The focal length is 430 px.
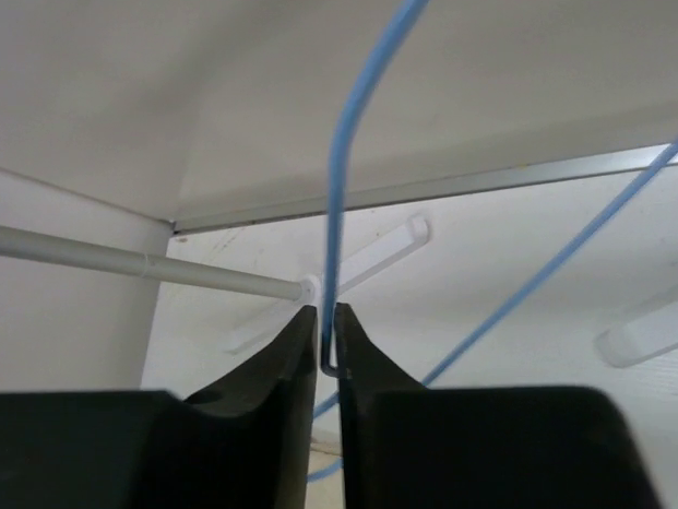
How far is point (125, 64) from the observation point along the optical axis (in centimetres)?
37.0

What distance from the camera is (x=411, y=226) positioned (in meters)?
0.509

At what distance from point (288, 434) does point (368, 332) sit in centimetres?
44.7

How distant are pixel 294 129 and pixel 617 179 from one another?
1.032 feet

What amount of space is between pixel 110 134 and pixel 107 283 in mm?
431

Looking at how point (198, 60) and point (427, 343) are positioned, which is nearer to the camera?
point (198, 60)

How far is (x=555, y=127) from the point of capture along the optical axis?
37.1cm

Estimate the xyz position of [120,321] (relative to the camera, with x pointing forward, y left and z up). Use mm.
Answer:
(870, 442, -136)

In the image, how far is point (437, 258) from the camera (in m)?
0.493

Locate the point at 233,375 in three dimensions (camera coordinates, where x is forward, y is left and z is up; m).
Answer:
(0.088, 0.022, -0.025)

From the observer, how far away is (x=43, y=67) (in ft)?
1.281

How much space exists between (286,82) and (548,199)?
0.279m

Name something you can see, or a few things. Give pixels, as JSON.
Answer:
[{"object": "hanger", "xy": [337, 211]}]

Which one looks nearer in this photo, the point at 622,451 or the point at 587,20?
the point at 622,451

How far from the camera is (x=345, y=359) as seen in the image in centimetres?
9.4

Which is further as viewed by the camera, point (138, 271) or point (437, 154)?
point (437, 154)

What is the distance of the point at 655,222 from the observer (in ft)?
1.209

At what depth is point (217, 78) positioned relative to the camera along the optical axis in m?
0.370
